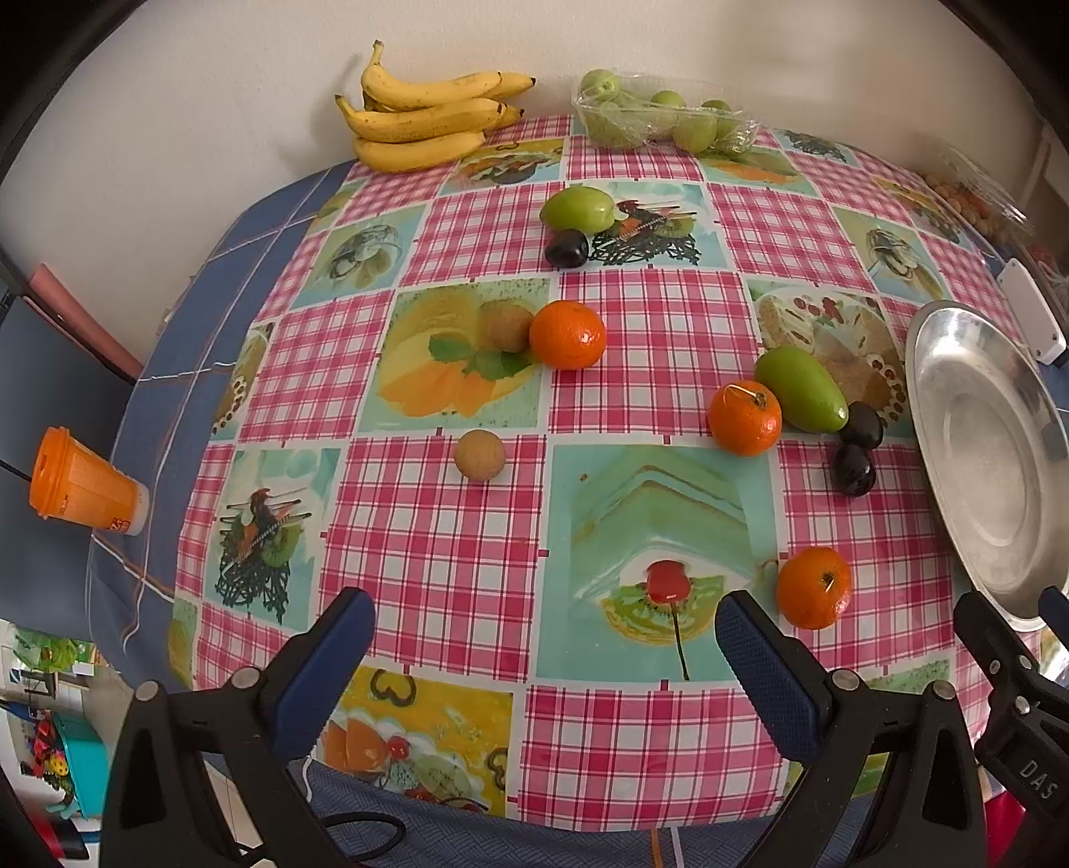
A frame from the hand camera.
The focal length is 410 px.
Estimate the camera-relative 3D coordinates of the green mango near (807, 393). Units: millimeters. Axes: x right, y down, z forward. (131, -38, 170)
